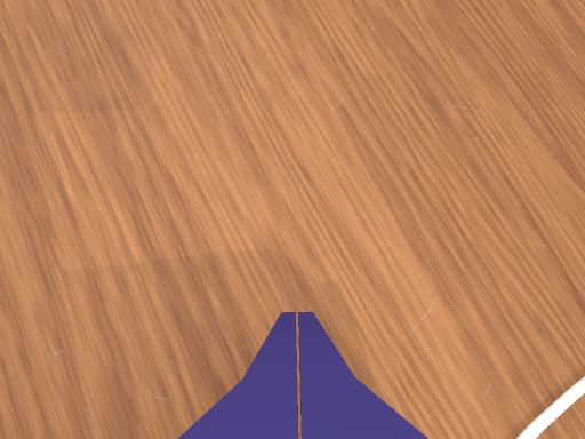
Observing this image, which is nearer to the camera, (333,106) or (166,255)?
(166,255)

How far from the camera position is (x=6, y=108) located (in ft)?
0.351

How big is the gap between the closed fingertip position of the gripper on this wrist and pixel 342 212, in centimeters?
3.6

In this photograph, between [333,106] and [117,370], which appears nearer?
[117,370]

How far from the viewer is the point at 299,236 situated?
0.110 metres

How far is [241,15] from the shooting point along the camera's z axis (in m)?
0.132

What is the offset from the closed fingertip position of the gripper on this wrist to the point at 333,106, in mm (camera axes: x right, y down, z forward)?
(13, -66, 28)

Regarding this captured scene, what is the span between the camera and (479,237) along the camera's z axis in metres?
0.121

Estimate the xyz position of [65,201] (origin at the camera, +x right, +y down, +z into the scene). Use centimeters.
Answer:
(-6.4, -0.5, 10.2)

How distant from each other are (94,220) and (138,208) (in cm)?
1.2

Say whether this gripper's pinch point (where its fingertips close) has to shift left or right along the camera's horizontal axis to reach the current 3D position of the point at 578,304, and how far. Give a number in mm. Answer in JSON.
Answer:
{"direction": "right", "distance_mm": 93}

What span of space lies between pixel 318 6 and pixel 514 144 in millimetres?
91

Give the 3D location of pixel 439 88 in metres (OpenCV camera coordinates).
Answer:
(0.055, -0.049, 0.137)

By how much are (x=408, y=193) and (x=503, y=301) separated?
0.045m

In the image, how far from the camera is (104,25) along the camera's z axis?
12.1 cm

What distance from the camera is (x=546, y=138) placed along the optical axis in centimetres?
13.8

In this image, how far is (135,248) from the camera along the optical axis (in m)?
0.101

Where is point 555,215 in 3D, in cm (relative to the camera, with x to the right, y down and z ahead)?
(9.3, -0.1, 12.8)

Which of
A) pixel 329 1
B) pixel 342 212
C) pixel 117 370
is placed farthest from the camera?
pixel 329 1

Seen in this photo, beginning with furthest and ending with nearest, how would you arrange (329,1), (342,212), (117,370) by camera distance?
(329,1)
(342,212)
(117,370)

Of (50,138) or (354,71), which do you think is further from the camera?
(354,71)

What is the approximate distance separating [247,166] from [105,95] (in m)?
0.049

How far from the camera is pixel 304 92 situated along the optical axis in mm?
126

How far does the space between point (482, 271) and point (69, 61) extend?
0.486ft

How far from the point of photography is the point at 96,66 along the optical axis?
11.6 cm

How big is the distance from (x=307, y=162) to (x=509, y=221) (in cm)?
7.2
